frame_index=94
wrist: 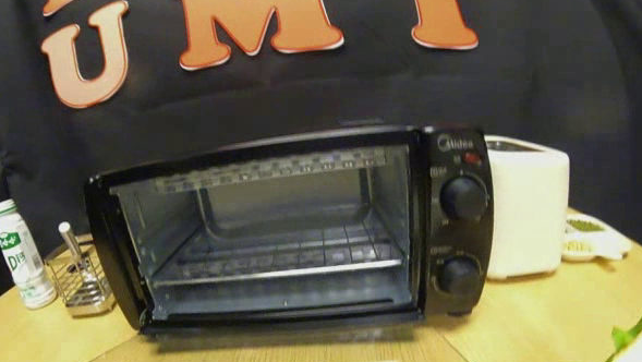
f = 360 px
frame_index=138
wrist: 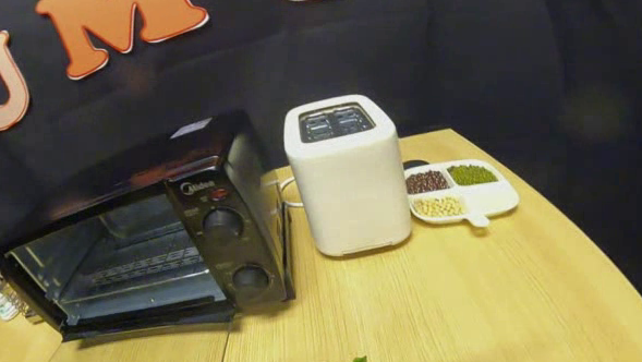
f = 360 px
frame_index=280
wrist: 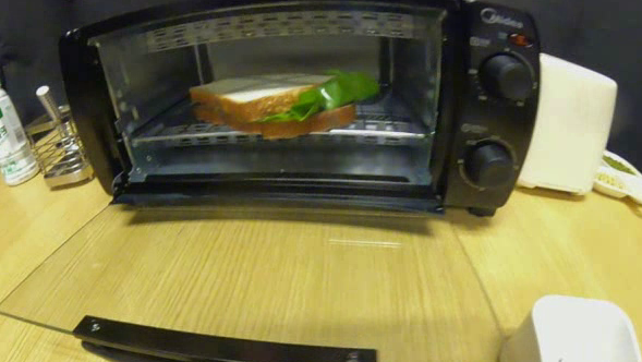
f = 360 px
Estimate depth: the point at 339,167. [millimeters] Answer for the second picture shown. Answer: 351
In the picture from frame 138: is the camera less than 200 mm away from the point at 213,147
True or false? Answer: False
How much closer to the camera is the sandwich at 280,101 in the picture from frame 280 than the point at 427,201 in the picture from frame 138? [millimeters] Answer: 225
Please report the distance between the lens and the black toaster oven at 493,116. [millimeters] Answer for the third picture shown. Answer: 212
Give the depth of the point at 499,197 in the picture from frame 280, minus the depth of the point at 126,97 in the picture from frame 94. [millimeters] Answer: -439
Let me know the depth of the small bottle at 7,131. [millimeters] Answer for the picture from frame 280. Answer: 317
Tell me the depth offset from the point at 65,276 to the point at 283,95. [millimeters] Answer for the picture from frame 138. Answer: 328
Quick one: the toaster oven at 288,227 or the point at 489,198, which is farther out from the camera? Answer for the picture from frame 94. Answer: toaster oven at 288,227
